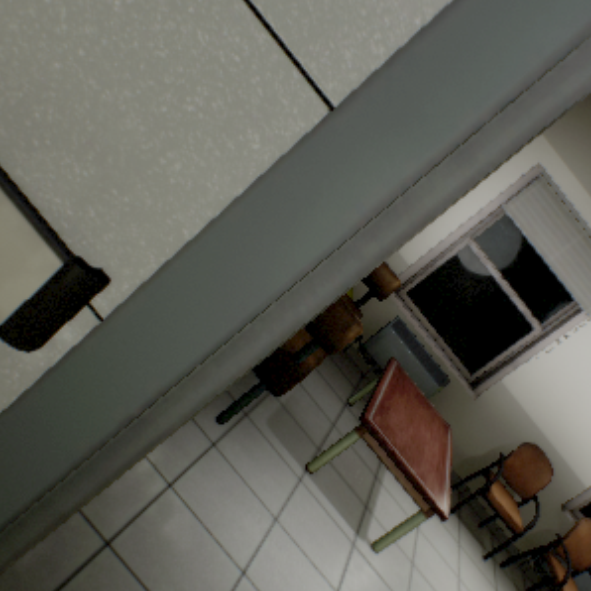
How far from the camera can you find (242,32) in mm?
934

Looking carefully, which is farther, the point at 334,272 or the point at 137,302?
the point at 137,302

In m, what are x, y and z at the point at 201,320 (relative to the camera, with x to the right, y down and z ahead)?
(-0.14, 0.04, 0.98)

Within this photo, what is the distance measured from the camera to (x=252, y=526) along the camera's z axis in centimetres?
302

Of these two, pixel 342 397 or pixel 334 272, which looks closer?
pixel 334 272

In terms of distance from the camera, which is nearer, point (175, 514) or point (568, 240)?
point (175, 514)

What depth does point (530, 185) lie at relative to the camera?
5.45 metres

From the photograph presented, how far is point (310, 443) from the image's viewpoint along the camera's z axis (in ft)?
13.6

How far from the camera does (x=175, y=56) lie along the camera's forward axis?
3.16ft

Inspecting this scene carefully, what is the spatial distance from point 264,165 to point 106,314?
1.15ft

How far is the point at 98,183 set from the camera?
102 centimetres

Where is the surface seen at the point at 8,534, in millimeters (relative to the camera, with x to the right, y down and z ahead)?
(-499, 426, 1148)

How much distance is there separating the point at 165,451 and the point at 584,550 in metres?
4.27

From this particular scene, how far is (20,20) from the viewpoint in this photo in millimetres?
1018

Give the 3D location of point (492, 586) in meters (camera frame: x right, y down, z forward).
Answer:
(1.65, 2.43, 4.99)

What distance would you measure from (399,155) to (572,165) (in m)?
5.13

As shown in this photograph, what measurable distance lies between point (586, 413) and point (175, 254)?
556cm

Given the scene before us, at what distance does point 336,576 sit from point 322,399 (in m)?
1.68

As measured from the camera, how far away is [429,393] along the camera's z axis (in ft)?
19.1

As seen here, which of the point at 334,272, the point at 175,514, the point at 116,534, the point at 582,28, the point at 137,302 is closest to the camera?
the point at 582,28

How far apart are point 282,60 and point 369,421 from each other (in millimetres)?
2960

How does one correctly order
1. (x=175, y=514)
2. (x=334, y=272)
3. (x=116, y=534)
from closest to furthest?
(x=334, y=272)
(x=116, y=534)
(x=175, y=514)

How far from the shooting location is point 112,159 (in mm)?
1009
